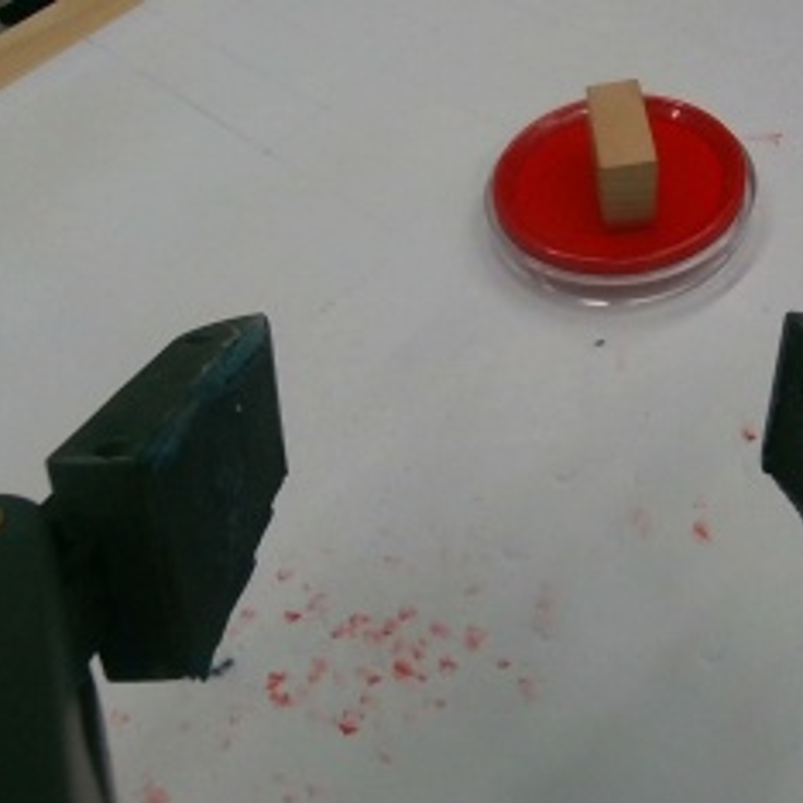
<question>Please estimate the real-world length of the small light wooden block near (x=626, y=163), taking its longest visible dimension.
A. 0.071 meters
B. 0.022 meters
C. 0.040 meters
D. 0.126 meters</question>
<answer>C</answer>
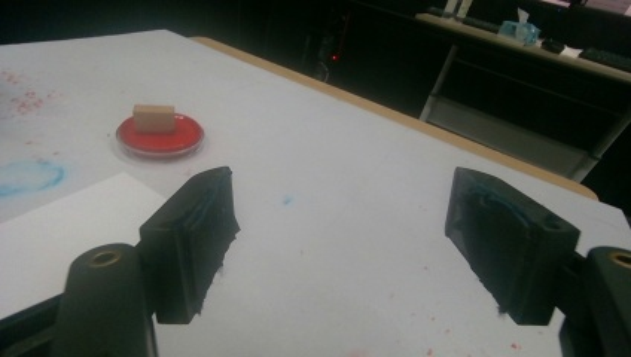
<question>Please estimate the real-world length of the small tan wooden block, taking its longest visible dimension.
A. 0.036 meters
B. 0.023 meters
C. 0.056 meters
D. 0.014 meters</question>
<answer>A</answer>
